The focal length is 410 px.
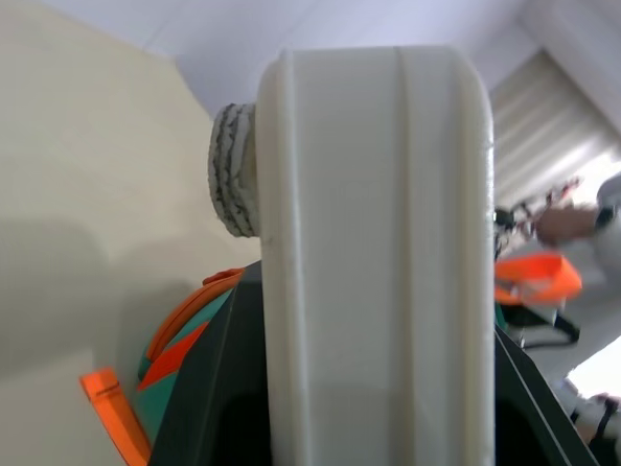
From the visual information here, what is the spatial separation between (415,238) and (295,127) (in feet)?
0.077

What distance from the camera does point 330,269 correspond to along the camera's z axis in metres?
0.059

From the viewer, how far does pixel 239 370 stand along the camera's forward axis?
0.062 m

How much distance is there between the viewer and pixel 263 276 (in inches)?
2.46

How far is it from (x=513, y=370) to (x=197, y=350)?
2.05 inches

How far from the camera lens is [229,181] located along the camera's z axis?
69 mm

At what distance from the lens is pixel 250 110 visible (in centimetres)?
7.0

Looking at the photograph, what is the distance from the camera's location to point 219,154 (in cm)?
7.0

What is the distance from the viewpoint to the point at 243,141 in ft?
0.224

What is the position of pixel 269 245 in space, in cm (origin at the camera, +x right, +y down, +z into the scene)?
(-0.6, 0.2, 6.1)

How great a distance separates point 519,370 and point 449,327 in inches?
0.81

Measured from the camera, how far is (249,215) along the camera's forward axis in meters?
0.070

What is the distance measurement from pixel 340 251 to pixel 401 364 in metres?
0.018

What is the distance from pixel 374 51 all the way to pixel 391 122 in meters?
0.011

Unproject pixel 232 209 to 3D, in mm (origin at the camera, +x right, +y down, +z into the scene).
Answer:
(-13, -4, 70)

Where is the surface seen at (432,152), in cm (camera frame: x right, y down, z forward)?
(1.7, -1.2, 5.9)

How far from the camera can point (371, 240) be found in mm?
59

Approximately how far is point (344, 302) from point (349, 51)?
37 mm
